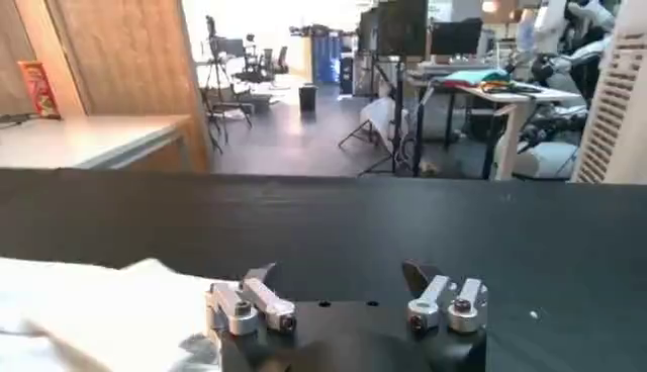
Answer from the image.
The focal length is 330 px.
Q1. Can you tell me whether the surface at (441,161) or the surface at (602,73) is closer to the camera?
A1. The surface at (602,73).

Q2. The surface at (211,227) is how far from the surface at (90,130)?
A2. 2.9 feet.

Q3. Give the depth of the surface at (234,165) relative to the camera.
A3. 10.5 feet.

